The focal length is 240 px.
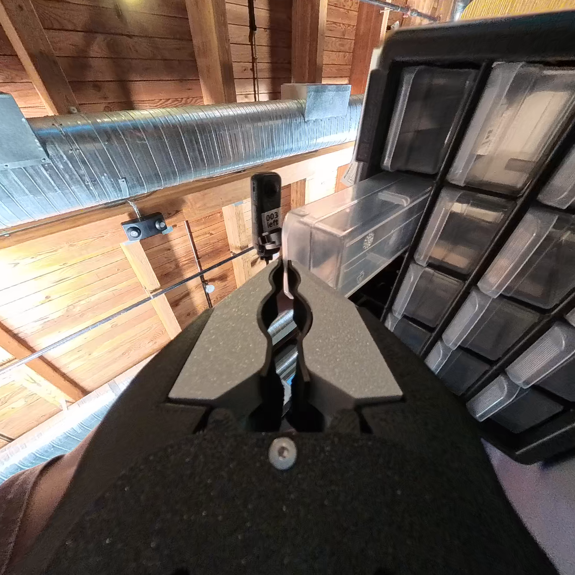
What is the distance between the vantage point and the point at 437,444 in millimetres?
55

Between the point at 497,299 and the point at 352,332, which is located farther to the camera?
the point at 497,299

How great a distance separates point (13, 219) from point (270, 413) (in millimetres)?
1796

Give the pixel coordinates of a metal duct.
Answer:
(155,149)

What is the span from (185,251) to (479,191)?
3.220 metres

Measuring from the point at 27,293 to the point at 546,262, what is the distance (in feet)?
10.225

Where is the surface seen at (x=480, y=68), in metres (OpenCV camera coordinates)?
(0.102, -0.116, 0.127)

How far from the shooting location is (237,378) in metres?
0.069

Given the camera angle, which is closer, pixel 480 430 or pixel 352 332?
pixel 352 332

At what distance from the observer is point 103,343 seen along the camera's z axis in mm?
2803

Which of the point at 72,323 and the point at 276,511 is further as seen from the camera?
the point at 72,323

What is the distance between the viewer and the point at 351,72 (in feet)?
11.727

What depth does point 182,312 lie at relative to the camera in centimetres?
344.5

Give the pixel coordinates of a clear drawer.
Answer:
(358, 230)

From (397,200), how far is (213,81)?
2.788 m

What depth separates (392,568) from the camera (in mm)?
37

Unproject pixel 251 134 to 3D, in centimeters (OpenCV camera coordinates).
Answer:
(-29.7, -126.1, 198.5)

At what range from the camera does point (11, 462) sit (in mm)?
2067

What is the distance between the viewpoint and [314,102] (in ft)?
7.471
